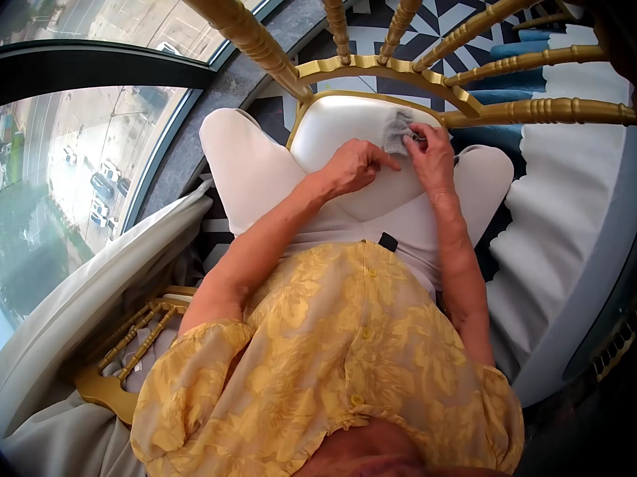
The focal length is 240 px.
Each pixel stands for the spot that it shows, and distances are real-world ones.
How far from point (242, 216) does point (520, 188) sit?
642 millimetres

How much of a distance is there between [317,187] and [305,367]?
241mm

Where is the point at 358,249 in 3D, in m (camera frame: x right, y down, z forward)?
(0.054, 0.015, 0.330)

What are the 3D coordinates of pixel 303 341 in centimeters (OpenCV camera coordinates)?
(-1.3, 9.2, 20.5)

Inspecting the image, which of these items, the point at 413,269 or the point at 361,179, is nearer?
the point at 361,179

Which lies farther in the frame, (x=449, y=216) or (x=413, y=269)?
(x=413, y=269)

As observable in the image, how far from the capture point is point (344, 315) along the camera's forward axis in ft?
0.84

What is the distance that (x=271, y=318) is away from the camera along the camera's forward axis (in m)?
0.24

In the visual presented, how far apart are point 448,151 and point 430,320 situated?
275 mm

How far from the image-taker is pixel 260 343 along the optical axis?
0.698 ft

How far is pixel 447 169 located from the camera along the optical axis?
35.0 cm

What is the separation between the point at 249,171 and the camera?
16.89 inches

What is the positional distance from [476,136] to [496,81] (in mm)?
243

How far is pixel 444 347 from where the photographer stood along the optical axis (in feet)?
0.77

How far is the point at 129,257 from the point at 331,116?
1.826 ft

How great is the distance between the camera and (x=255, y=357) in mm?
198

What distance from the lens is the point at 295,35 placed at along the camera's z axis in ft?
1.80

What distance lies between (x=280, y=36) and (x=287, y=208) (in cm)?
62.9

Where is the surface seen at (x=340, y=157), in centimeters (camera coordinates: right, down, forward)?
(3.5, -12.5, 35.9)

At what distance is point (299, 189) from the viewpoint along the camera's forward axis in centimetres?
35.1
